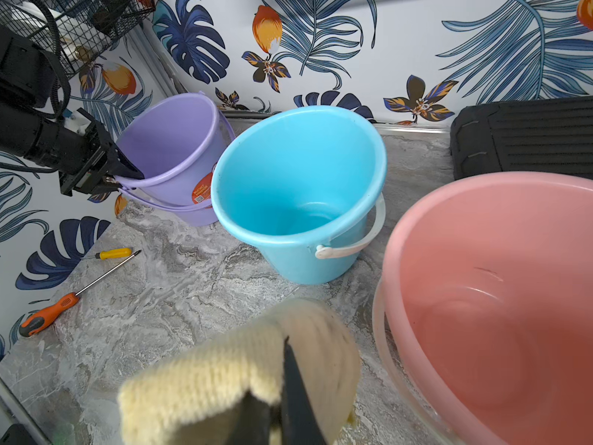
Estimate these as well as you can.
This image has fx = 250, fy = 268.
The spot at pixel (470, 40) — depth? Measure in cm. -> 42.9
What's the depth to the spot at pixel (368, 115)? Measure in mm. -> 606
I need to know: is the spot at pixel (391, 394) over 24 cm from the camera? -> yes
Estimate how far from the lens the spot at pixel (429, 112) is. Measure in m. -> 0.549
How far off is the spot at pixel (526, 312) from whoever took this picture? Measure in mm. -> 319
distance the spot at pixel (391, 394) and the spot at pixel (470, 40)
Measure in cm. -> 51.9
